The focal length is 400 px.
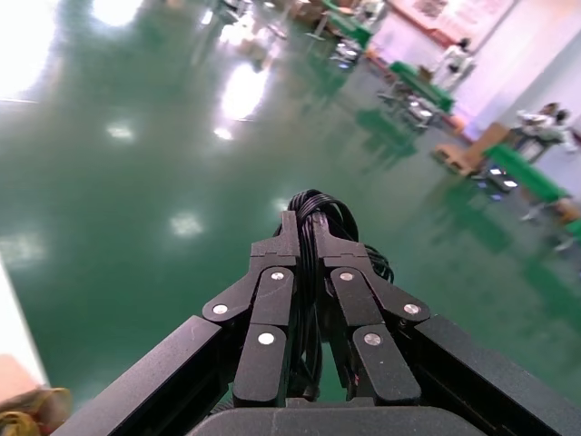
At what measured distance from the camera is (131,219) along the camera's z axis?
1.953 metres

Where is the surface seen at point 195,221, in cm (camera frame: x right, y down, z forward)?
(-52.8, 1.8, 218.7)

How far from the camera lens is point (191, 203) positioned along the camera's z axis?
7.432 feet

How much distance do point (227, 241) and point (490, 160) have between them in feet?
16.305

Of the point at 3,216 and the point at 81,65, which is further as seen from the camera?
the point at 81,65

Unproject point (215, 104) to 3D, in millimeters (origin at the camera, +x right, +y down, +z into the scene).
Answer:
(-625, -940, 3283)

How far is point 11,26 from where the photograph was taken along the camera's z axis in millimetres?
2578

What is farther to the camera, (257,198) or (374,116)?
(374,116)

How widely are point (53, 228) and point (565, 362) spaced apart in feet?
12.485

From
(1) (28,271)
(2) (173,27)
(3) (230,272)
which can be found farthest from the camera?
(2) (173,27)

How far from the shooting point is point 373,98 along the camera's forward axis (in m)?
6.069

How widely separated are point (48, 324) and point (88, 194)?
28.74 inches

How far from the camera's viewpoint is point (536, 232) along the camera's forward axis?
554.7cm

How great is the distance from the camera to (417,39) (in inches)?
284.86

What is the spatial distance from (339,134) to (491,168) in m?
2.998

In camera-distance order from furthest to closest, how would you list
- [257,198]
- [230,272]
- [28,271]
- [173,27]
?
1. [173,27]
2. [257,198]
3. [230,272]
4. [28,271]

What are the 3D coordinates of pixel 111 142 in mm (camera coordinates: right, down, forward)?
(-1051, -444, 2284)

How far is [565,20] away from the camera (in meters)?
6.286

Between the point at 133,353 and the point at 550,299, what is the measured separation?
13.700 ft

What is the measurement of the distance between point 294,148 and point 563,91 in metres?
5.564

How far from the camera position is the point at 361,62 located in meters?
7.540

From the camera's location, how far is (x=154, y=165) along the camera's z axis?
2341 mm

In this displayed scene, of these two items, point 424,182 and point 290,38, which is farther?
point 290,38
